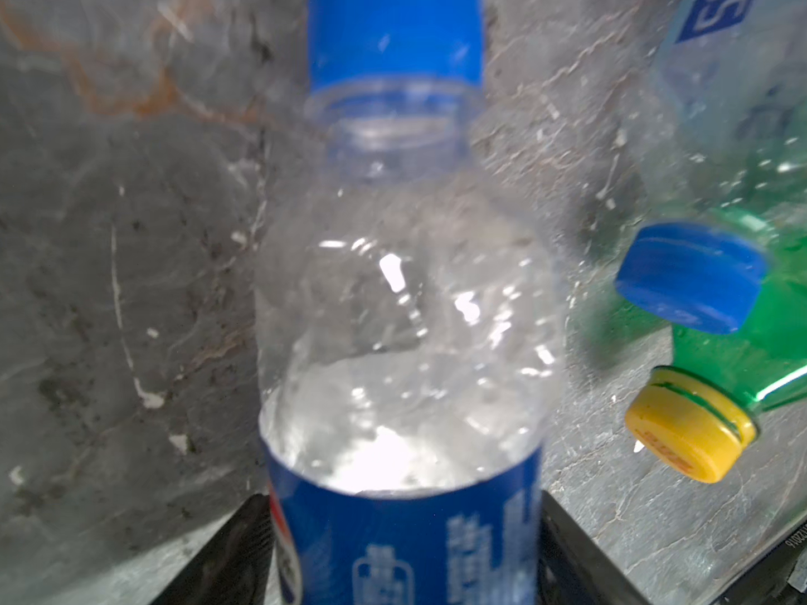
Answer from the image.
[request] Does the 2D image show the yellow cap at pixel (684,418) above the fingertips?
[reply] Yes.
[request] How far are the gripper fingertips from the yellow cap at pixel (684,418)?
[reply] About 92 mm from the yellow cap at pixel (684,418).
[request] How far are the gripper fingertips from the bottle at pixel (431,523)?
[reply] About 39 mm from the bottle at pixel (431,523).
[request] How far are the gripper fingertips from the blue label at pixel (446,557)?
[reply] About 36 mm from the blue label at pixel (446,557).
